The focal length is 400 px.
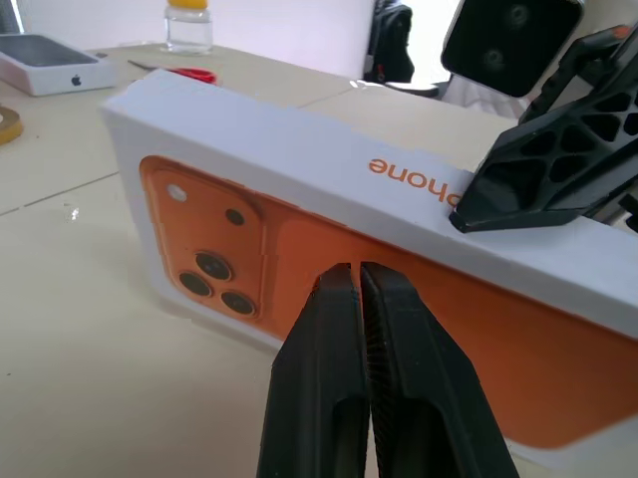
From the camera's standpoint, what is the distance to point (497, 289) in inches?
4.10

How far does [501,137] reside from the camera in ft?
0.35

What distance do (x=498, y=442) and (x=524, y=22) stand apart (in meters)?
0.15

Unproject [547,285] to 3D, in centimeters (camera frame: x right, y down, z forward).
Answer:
(5.8, 1.2, 9.8)

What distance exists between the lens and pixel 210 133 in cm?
11.5

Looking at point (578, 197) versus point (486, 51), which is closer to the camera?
point (578, 197)

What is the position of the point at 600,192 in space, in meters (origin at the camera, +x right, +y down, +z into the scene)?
(0.070, -0.012, 0.097)

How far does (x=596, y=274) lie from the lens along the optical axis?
3.83 inches

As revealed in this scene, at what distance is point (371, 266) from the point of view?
0.10 m

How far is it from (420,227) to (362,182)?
2.0 cm

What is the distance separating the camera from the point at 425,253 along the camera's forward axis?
10.6 cm

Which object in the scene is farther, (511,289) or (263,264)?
(263,264)

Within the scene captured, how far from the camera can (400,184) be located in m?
0.11

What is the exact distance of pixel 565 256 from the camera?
0.10 m

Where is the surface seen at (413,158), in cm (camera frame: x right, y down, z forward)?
(2.8, -2.4, 11.7)

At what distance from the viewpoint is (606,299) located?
0.313ft

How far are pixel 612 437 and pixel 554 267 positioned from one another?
7.0 centimetres

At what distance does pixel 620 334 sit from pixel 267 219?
0.333ft

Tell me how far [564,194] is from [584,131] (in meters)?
0.02

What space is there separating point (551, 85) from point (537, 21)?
0.090 ft

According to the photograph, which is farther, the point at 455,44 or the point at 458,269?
the point at 455,44
